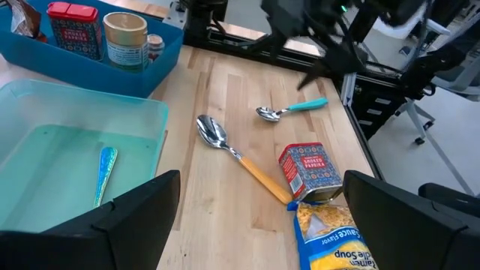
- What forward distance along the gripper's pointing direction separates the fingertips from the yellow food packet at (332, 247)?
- 12.4 centimetres
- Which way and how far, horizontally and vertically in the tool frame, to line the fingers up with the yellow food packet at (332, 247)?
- 9.4 centimetres right, 16.0 centimetres down
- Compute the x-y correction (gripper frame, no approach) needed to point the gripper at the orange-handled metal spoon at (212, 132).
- 5.7 centimetres left, 6.7 centimetres down
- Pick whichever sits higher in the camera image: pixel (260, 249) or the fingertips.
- the fingertips
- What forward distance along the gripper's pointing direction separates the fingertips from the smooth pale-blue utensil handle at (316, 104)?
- 41.5 centimetres
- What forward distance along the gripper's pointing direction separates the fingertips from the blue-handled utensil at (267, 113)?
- 34.1 centimetres
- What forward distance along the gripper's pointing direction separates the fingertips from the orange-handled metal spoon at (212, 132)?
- 26.3 centimetres
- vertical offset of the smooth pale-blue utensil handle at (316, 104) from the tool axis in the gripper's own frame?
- 5.6 centimetres down
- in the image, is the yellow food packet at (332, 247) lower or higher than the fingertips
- lower
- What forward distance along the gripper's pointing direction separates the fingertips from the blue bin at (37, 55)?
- 28.5 centimetres
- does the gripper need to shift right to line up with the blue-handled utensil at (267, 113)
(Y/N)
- Y
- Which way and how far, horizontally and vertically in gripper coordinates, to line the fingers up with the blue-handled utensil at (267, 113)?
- 3.5 centimetres right, 5.7 centimetres down
